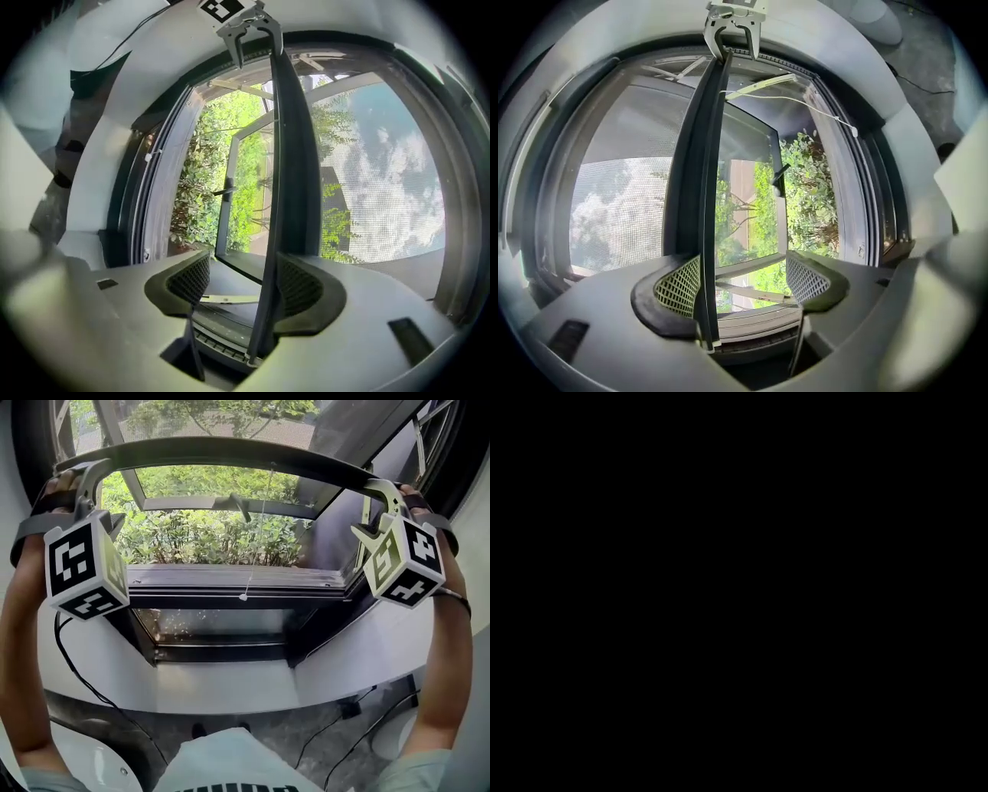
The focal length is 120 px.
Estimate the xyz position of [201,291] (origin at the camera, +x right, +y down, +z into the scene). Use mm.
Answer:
(-33, 77, 73)

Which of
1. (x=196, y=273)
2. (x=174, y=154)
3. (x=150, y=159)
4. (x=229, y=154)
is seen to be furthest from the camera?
(x=229, y=154)

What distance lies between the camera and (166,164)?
1.006 ft

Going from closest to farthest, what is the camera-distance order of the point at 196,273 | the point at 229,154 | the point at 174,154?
the point at 196,273 → the point at 174,154 → the point at 229,154

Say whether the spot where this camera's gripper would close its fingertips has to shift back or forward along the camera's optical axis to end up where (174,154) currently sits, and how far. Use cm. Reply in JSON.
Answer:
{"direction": "forward", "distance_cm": 22.9}

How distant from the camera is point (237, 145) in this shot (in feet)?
2.059

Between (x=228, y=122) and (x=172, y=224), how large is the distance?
2.458 ft

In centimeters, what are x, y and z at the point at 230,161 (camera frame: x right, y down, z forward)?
(-6.6, -16.6, 59.4)

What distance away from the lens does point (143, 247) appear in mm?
225

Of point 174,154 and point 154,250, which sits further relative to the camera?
point 174,154

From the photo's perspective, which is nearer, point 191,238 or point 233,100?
point 191,238

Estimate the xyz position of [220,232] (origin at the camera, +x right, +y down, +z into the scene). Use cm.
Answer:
(-10.5, 17.8, 51.9)

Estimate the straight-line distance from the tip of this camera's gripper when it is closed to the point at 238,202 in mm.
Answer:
421

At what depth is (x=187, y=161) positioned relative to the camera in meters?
0.505

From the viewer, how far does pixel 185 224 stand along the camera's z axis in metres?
0.507

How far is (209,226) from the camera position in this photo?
60.1 cm

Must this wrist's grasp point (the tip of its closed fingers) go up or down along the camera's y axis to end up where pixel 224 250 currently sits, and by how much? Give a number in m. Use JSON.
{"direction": "down", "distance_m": 0.210}

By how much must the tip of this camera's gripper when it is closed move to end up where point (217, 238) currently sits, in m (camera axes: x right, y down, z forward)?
(-0.115, 0.153, 0.405)

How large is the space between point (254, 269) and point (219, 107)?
3.010 ft

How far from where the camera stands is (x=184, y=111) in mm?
337

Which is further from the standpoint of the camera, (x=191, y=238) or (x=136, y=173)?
(x=136, y=173)

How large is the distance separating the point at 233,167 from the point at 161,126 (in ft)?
1.230

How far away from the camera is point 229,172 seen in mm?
580

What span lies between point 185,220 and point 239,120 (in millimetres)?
863

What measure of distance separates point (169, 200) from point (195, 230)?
251mm

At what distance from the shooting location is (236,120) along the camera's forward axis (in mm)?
858

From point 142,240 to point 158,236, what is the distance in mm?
67
